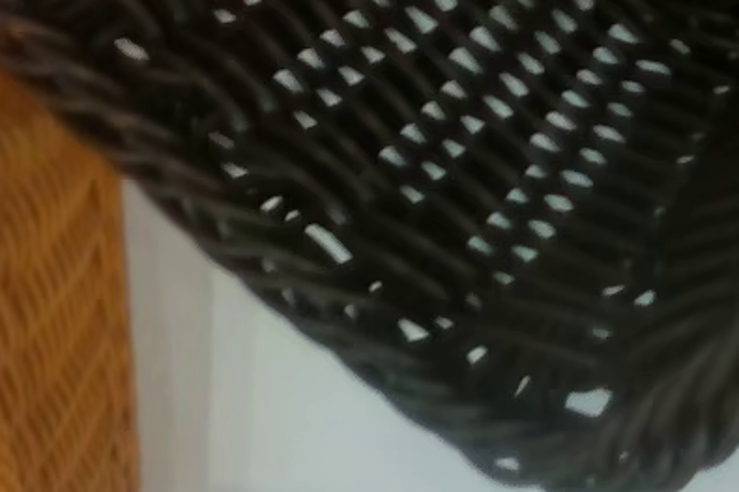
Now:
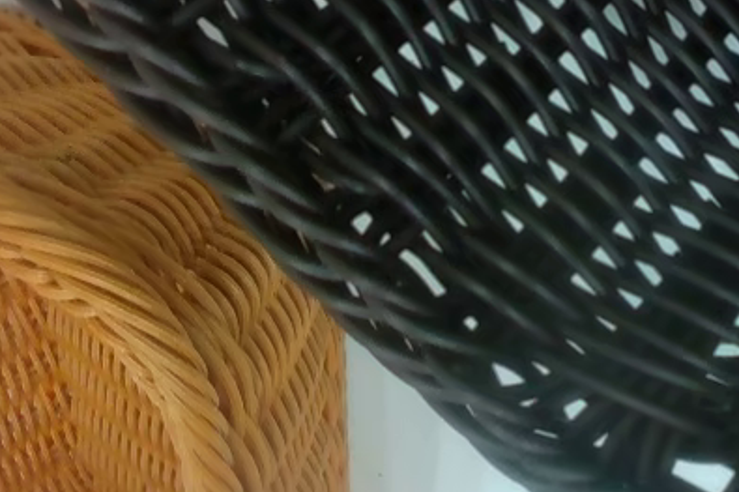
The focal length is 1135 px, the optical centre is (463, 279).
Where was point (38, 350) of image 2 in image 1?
out of view
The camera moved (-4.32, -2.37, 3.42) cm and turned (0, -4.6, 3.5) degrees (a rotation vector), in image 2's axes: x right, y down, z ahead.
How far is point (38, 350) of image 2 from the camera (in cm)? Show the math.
Same point in image 1: out of view, so can't triangulate
Estimated depth ≈ 41.6 cm
